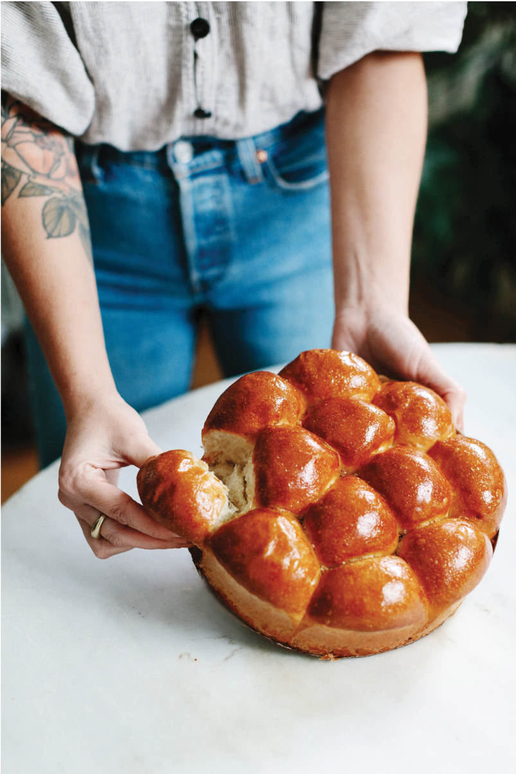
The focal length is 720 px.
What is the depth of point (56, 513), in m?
0.618
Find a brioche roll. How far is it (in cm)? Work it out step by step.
Pixel: (331, 375)
Edges: (280, 371), (379, 380)
Size in pixels = sqrt((379 - 280)^2 + (380 - 371)^2) = 99 px
Real size: about 7.7 cm
Depth = focal length * real size / size in pixels = 720 * 7.7 / 99 = 56.0 cm
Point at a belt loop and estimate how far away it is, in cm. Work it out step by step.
Pixel: (249, 160)
Edges: (243, 139), (254, 184)
Size in pixels = sqrt((254 - 243)^2 + (184 - 139)^2) = 46 px
Real size: about 4.6 cm
Depth = focal length * real size / size in pixels = 720 * 4.6 / 46 = 72.0 cm
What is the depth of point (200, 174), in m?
0.698
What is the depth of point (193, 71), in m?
0.630
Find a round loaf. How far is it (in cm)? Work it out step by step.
Pixel: (333, 504)
Edges: (147, 461), (493, 545)
Size in pixels = sqrt((493 - 147)^2 + (545 - 461)^2) = 356 px
Real size: about 24.2 cm
Depth = focal length * real size / size in pixels = 720 * 24.2 / 356 = 48.9 cm
